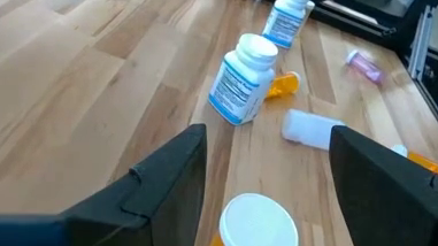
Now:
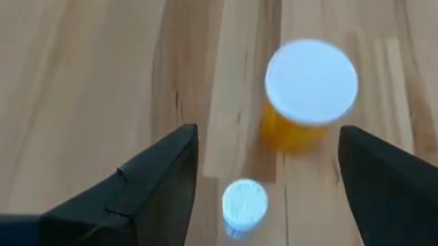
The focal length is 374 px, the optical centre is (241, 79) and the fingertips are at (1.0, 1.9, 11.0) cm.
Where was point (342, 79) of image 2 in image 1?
[286, 231]
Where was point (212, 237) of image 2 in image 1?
out of view
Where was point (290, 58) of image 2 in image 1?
[244, 205]
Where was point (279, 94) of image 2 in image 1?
[233, 233]
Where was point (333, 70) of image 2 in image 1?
[279, 222]
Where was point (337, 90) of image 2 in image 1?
[282, 239]
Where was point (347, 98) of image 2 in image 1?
out of view
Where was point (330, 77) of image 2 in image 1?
[277, 227]
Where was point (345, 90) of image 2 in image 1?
[288, 241]
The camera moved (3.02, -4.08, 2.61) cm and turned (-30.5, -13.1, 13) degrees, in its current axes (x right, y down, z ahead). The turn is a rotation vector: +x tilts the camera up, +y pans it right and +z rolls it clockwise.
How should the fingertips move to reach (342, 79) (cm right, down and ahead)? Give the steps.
Same point in image 1: (286, 231)
Lens distortion: small
Without the rotation = (286, 231) rotated by (30.5, 13.1, -13) degrees = (384, 3)
Shift in y = 3 - 79 = -76 px
Pixels from centre = 3 - 79 = -76 px
Depth = (focal length · move down - pixels from centre · move ahead) / shift = (374 · (-4.08) - (-76) · 2.61) / (-76) = (-1525.92 - (-198.36)) / (-76) = -1327.56 / (-76) = 17.5 cm
Right of the camera = (x - centre x) · depth / focal length = (342 - 241) · 17.5 / 374 = 4.7 cm
Down from the camera = (y - centre y) · depth / focal length = (79 - 79) · 17.5 / 374 = 0.0 cm
From the fingertips = (right, down, depth) - fingertips = (4.7, 0.0, 17.5) - (1.0, 1.9, 11.0) = (3.7, -1.9, 6.5) cm
Is that point where the fingertips would close? no
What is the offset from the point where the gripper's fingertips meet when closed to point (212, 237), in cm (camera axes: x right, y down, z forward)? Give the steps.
Same point in image 1: out of view, so can't triangulate
Depth ≈ 20.6 cm
Right of the camera = (x - centre x) · depth / focal length = (212 - 241) · 20.6 / 374 = -1.6 cm
Down from the camera = (y - centre y) · depth / focal length = (237 - 79) · 20.6 / 374 = 8.7 cm
From the fingertips = (right, down, depth) - fingertips = (-1.6, 8.7, 20.6) - (1.0, 1.9, 11.0) = (-2.6, 6.8, 9.6) cm
Is that point where the fingertips would close? no
